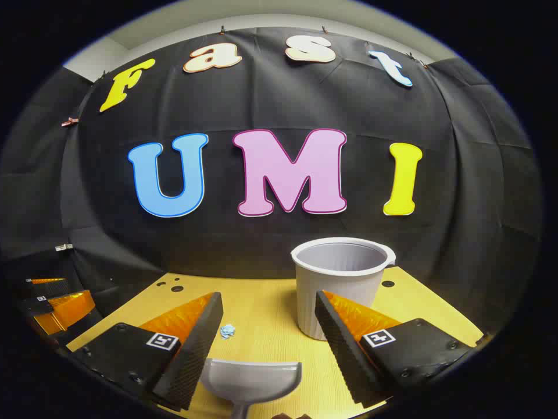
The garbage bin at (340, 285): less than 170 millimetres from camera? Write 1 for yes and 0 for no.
0
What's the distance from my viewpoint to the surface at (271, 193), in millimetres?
598 millimetres
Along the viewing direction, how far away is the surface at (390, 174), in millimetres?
571 millimetres
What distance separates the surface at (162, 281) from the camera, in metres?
0.66 metres
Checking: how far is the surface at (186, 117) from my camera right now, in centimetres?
53 centimetres
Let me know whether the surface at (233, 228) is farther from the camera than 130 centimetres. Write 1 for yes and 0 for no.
0
